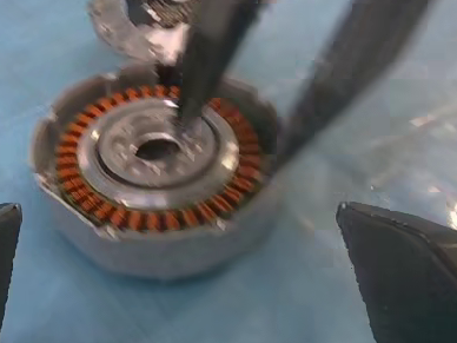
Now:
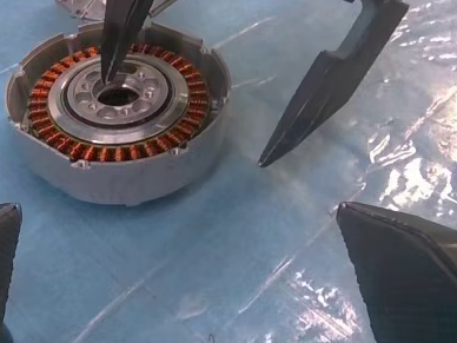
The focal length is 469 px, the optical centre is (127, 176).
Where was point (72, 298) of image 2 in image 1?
out of view
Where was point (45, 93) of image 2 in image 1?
[75, 141]
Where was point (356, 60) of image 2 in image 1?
moved
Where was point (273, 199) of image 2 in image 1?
[333, 282]
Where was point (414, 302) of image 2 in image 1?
on the gripper
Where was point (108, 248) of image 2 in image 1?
[134, 327]
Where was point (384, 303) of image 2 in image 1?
on the gripper
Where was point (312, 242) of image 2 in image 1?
hidden
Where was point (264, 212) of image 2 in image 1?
[321, 298]
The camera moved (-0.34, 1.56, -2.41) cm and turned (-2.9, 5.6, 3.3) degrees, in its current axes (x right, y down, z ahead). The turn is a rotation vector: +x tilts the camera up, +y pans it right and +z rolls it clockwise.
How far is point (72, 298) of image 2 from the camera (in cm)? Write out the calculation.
Same point in image 1: out of view, so can't triangulate
Depth ≈ 17.7 cm
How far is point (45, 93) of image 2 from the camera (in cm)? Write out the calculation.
Same point in image 1: (75, 141)
Lens distortion: small
With the camera's turn undone = (75, 141) rotated by (2.9, -5.6, -3.3) degrees = (25, 121)
Shift in y = 121 − 93 = 28 px
Pixels from centre = 121 − 176 = -55 px
Depth = (focal length × move down − pixels from centre × move ahead) / shift = (469 × 1.56 − (-55) × (-2.41)) / 28 = (731.64 − 132.55) / 28 = 599.09 / 28 = 21.4 cm
